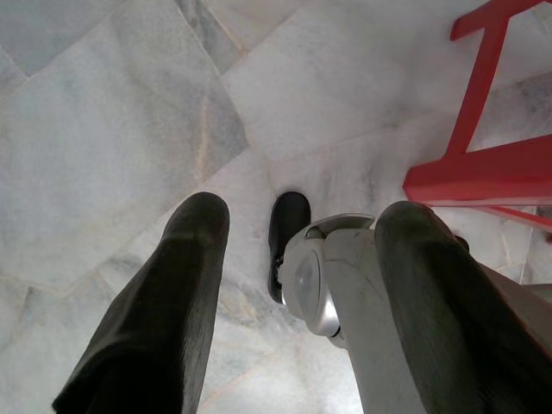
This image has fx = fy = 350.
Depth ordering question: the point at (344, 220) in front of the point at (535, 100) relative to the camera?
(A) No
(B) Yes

B

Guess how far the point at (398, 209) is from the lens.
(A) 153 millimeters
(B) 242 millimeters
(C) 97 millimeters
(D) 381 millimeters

C

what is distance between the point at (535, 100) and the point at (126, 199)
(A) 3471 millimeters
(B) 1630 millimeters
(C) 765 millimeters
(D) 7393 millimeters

C

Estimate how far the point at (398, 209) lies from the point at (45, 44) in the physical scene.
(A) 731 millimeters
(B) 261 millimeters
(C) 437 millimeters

A

